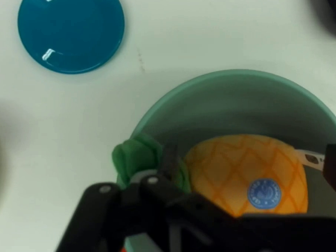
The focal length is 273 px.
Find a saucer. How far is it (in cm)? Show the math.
Location: (70, 29)
Opposite edges: (18, 29), (124, 29)
Apparent size = 124 − 18 = 106 px
Physical size ≈ 10.0 cm
Distance = focal length × physical size ÷ apparent size = 273 × 10.0 ÷ 106 = 25.8 cm
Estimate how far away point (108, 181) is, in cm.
26.3
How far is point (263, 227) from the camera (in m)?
0.09
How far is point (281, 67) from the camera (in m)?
0.28
